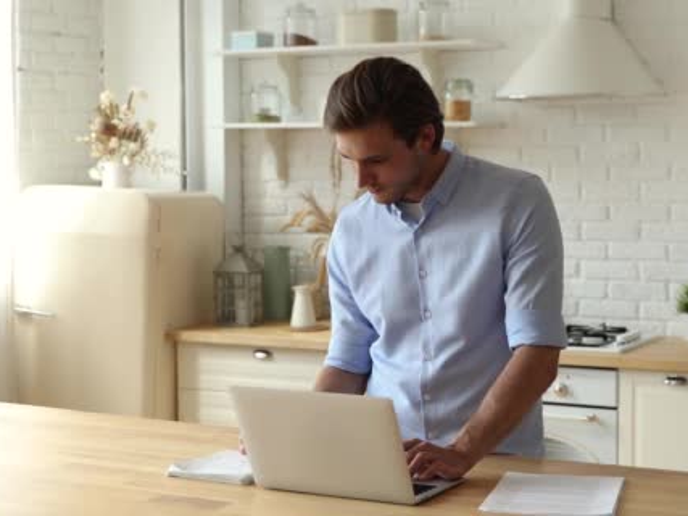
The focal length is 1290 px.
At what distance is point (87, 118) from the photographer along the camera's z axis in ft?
18.6

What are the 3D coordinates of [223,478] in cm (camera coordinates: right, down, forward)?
(-24, 44, 256)

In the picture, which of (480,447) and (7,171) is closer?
(480,447)

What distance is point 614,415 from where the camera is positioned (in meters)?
4.31

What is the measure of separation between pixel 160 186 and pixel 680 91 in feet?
7.24

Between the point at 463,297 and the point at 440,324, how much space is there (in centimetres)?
8

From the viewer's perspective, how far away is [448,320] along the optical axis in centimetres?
278

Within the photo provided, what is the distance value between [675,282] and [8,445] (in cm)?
278

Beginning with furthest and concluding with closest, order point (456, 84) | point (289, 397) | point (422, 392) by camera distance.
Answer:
point (456, 84)
point (422, 392)
point (289, 397)

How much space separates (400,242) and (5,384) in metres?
2.75

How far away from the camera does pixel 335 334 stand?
2979mm

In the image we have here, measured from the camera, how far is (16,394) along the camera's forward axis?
5.21 m

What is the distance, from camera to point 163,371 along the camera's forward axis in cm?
508

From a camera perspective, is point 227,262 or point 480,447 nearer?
point 480,447

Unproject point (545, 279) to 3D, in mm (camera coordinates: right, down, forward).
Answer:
(419, 45, 2676)

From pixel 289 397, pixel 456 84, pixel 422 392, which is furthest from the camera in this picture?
pixel 456 84

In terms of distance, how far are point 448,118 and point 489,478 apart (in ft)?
8.51

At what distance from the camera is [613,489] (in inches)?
94.2

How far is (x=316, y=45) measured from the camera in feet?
17.1

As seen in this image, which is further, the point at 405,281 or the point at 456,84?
the point at 456,84

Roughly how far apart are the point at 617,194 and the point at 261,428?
9.22 ft

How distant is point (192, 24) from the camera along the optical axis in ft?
18.3

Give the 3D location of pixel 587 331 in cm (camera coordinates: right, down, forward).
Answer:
(88, 27, 468)
